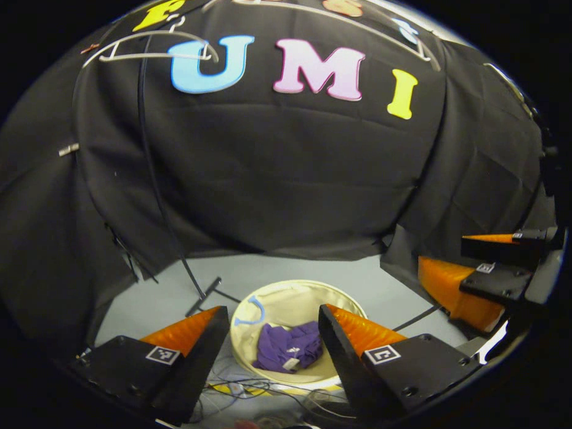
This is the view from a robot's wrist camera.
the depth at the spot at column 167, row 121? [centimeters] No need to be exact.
57

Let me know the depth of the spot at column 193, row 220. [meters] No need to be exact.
0.90

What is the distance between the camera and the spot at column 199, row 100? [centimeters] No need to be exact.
55

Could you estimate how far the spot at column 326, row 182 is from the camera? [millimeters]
869

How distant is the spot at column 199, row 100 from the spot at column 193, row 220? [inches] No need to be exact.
25

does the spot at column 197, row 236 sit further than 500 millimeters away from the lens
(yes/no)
yes

